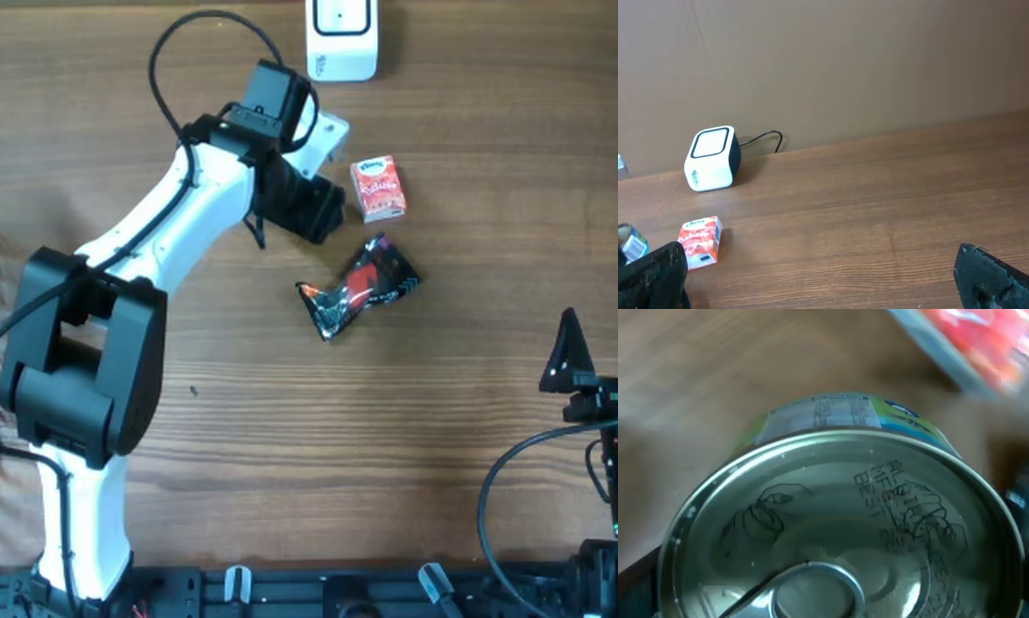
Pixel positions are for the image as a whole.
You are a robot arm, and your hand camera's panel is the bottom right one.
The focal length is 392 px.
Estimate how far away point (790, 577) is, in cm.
7.3
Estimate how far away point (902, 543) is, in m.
0.07
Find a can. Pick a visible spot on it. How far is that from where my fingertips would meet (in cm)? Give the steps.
Where the fingertips would meet: at (843, 556), depth ≈ 9.5 cm
Can: at (841, 525), depth ≈ 7.4 cm
Ahead = object depth − fingertip depth = 7.4 − 9.5 = -2.1 cm
Right of the fingertips ≈ 0.0 cm
Down from the fingertips ≈ -1.3 cm
Total distance = √(ahead² + right² + down²) = √((-2.1)² + 0.0² + (-1.3)²) = 2.5 cm
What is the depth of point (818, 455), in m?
0.07
